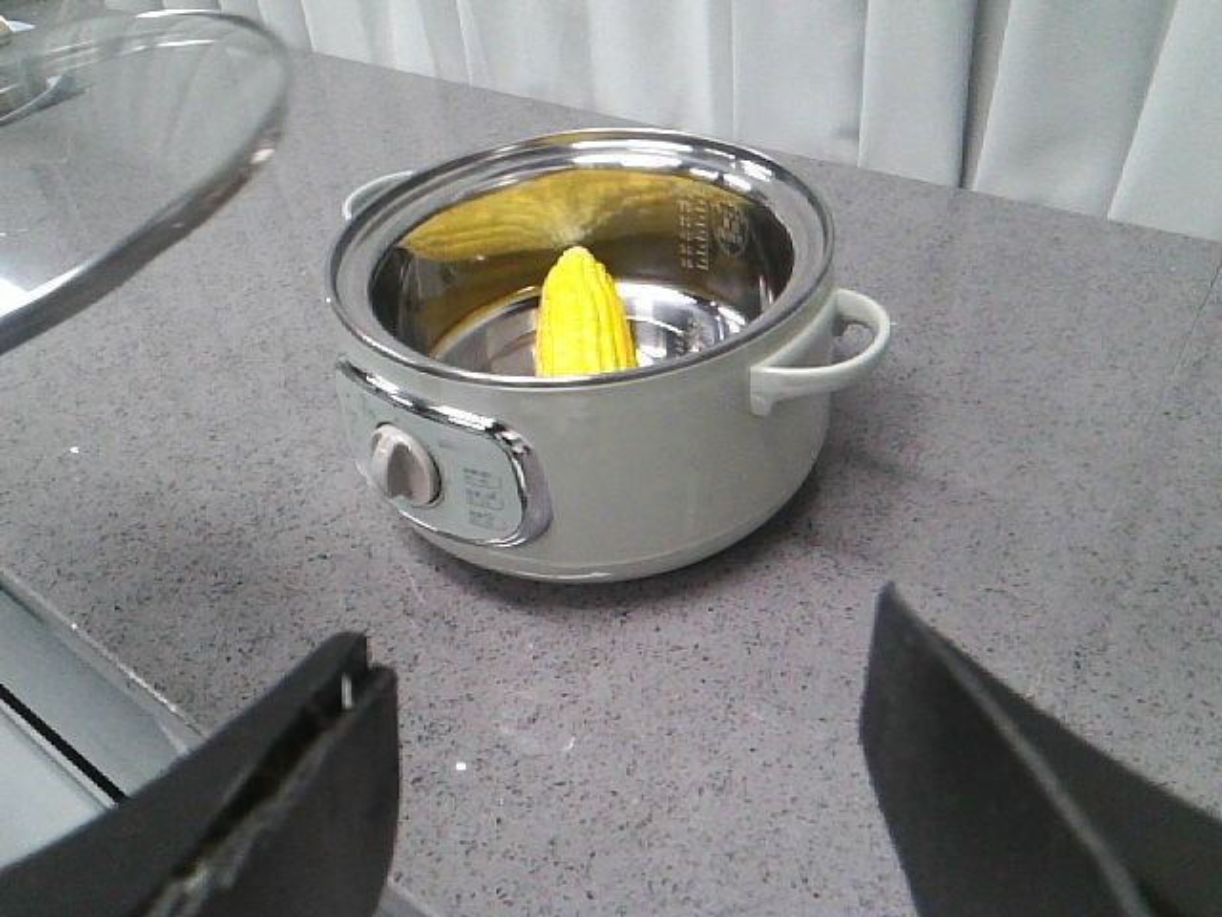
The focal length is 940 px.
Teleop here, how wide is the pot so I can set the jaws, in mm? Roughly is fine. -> 240
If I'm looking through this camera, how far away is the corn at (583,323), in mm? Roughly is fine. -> 462
